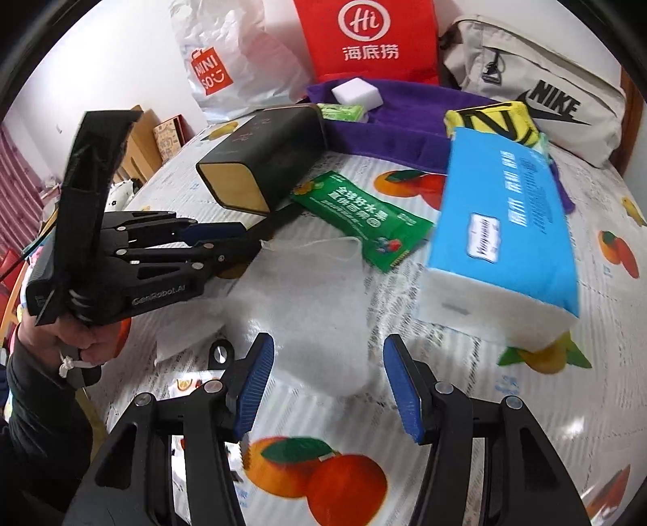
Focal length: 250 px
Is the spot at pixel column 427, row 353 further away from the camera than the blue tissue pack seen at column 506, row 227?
yes

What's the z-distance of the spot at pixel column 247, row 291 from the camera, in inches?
6.9 inches

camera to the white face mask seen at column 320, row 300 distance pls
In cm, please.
16.4 centimeters

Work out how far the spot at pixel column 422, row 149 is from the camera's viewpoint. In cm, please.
20.7 centimeters

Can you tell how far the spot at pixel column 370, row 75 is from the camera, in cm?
33.3 centimeters

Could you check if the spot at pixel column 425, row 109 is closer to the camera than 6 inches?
no

